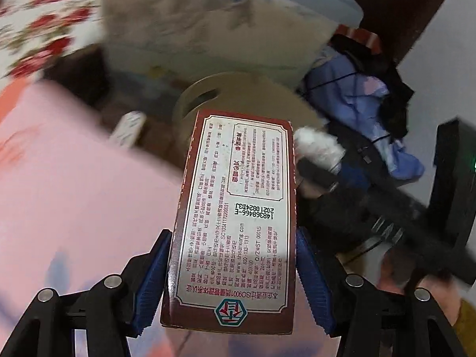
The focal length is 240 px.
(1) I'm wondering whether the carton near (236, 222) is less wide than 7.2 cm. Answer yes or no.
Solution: yes
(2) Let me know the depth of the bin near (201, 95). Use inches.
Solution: 14.1 in
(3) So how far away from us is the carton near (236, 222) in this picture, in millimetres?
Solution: 112 mm
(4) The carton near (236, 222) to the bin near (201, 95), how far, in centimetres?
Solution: 29.1 cm
